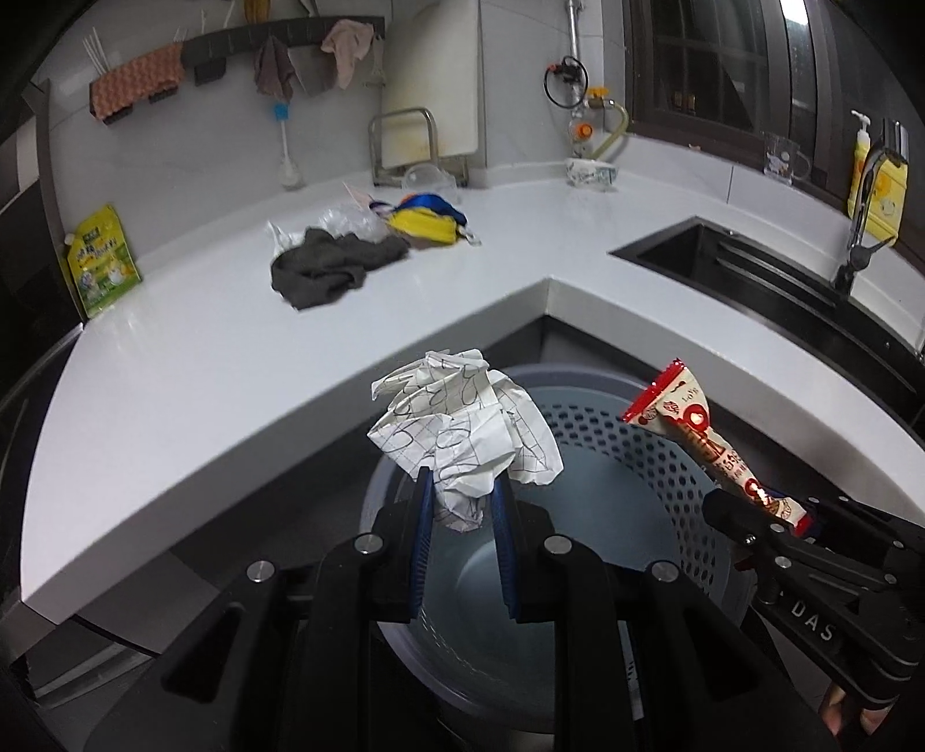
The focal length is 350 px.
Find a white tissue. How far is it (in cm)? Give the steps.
Location: (457, 419)
Endpoints: (403, 469), (526, 392)
Span in pixels = sqrt((526 - 403)^2 + (469 - 392)^2) = 145 px
Physical span ≈ 5.8 cm
Distance = focal length * physical span / span in pixels = 350 * 5.8 / 145 = 14.0 cm
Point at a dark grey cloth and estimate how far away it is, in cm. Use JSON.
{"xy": [316, 272], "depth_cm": 25.5}
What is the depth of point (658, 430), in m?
0.169
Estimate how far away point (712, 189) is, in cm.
52.5
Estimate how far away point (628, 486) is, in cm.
31.7
